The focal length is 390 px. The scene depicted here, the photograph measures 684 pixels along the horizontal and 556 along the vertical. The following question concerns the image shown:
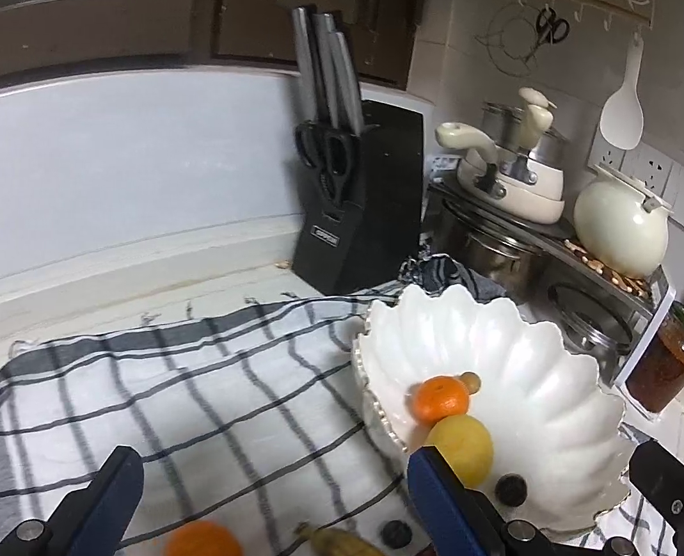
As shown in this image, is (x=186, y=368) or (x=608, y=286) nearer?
(x=186, y=368)

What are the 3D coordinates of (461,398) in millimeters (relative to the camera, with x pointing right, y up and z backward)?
(102, -95, -305)

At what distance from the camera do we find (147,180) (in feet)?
1.203

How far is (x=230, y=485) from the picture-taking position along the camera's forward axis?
23.7 centimetres

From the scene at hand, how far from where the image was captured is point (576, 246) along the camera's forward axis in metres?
0.496

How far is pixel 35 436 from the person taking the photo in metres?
0.219

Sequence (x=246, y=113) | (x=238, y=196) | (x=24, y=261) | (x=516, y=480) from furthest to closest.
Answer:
(x=238, y=196)
(x=246, y=113)
(x=24, y=261)
(x=516, y=480)

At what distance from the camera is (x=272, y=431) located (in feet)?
0.947

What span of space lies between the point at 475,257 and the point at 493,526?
51.0cm

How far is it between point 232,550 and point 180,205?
13.89 inches

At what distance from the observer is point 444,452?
246 mm

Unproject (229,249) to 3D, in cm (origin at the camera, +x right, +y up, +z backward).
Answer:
(-13.5, 3.6, -46.4)

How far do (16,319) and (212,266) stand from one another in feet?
0.783

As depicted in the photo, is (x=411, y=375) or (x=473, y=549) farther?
(x=411, y=375)

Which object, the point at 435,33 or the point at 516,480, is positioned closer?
the point at 516,480

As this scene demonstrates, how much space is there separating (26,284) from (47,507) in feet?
0.778

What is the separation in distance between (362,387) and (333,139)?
24.7cm

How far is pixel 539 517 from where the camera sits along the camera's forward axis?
9.49 inches

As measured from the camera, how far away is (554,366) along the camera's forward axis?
38.6 centimetres

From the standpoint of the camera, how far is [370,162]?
39.6cm

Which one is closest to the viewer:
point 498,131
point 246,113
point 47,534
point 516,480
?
point 47,534

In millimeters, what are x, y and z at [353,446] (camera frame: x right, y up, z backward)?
(12, -133, -293)

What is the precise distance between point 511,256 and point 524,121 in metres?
0.191
